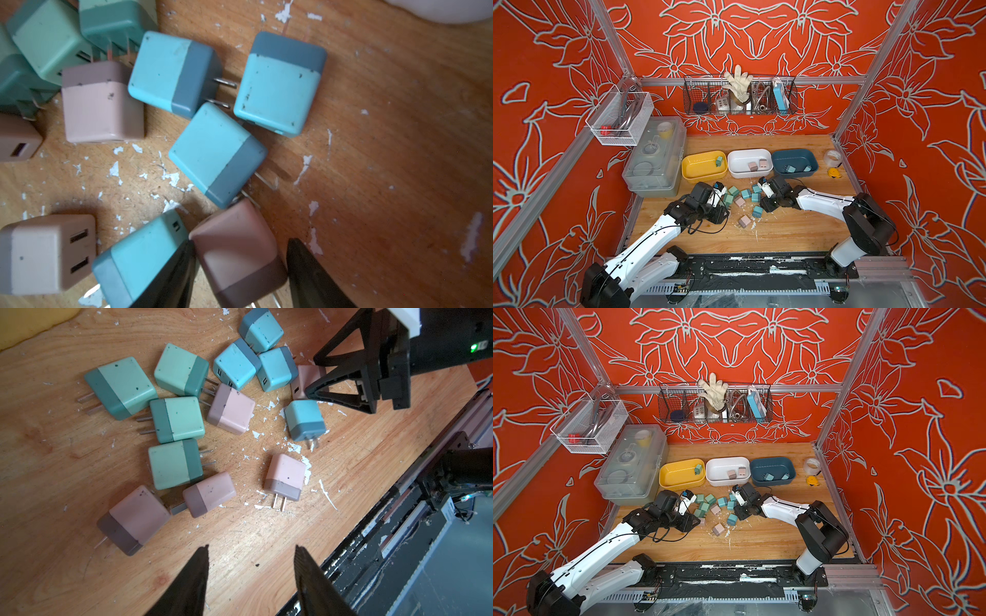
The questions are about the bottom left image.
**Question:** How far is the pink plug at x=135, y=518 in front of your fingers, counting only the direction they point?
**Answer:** 50 millimeters

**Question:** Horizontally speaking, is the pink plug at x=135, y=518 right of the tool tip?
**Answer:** no

